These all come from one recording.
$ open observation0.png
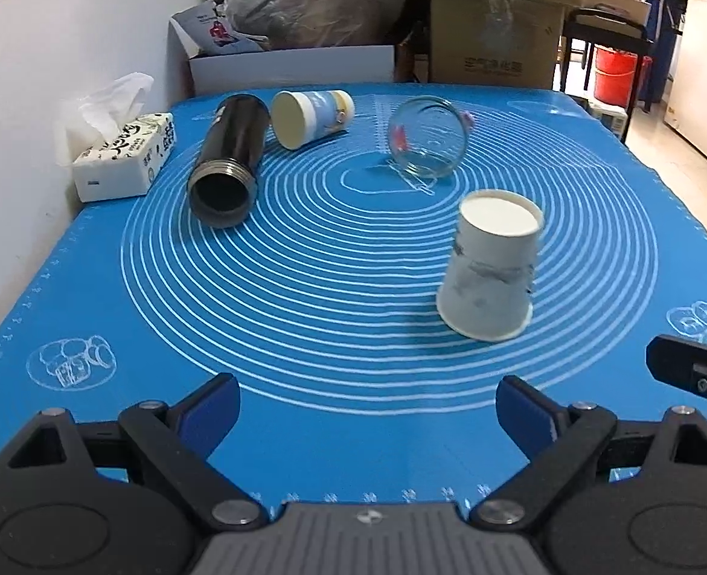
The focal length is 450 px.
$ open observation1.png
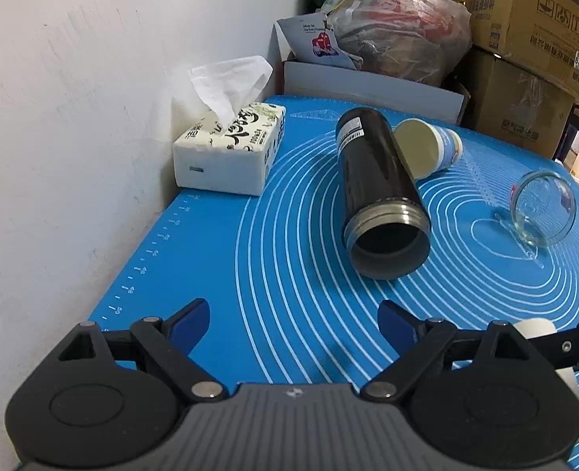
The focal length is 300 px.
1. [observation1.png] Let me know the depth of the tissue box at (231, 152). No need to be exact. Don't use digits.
Twenty-five centimetres
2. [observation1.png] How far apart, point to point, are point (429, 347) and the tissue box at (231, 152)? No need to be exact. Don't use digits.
Twenty-three centimetres
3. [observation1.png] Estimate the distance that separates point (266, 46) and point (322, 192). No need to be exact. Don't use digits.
Thirty-five centimetres
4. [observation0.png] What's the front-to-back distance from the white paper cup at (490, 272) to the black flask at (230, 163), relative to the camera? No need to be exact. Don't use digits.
Eleven centimetres
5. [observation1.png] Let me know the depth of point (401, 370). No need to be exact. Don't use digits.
Seven centimetres
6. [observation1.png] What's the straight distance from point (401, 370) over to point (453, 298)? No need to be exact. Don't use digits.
Seventeen centimetres
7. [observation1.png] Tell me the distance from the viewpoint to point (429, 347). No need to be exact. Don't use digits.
Eight centimetres
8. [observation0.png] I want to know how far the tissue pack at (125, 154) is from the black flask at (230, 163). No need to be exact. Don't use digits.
Fifteen centimetres
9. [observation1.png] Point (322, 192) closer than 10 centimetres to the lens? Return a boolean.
False
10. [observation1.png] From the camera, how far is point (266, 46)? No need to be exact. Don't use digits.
Forty-six centimetres
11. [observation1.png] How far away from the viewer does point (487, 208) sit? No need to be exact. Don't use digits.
Twenty-nine centimetres
